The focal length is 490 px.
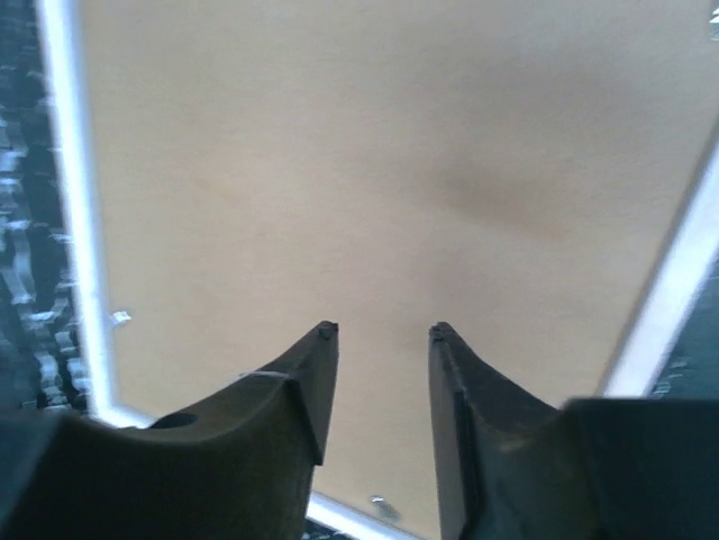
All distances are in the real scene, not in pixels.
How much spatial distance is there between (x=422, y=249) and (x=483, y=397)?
166mm

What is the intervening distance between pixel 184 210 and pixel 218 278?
4.5cm

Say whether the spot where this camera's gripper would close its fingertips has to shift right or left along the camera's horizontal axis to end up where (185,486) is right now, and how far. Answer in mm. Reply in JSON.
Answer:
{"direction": "left", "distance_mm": 25}

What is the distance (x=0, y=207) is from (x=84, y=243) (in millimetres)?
91

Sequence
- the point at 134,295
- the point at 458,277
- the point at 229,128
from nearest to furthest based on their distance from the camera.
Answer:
1. the point at 458,277
2. the point at 229,128
3. the point at 134,295

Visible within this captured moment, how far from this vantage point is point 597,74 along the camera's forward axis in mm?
187

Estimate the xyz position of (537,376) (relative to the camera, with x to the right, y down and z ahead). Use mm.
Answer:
(93, 55, 245)

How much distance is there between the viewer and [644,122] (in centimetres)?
18.5

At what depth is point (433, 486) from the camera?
0.951 feet

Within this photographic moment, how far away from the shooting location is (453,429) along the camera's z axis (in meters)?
0.09

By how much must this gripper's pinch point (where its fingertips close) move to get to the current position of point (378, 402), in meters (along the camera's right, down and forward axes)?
(0.005, 0.060, 0.144)

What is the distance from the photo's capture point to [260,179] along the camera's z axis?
27.0cm

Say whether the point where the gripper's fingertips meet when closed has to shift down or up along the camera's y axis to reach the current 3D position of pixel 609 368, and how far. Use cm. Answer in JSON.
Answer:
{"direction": "down", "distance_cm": 2.9}

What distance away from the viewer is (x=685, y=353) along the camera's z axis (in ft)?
0.69

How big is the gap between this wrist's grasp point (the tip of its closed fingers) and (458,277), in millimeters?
105

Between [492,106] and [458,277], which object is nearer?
[492,106]

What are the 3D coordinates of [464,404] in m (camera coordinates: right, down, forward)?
(0.018, 0.023, 0.081)

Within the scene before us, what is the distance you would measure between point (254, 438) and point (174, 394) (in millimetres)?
324

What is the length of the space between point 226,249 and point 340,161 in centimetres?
9.6

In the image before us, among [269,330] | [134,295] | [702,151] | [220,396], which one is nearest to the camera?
[220,396]

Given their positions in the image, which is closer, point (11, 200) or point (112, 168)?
point (112, 168)

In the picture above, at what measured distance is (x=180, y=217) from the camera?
0.995 ft

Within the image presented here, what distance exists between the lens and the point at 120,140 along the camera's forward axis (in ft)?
0.98

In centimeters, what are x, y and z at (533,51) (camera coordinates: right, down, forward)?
(7.1, -9.0, 19.4)

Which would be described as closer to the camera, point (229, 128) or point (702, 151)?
point (702, 151)

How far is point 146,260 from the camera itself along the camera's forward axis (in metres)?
0.33

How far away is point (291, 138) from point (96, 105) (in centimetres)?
13.0
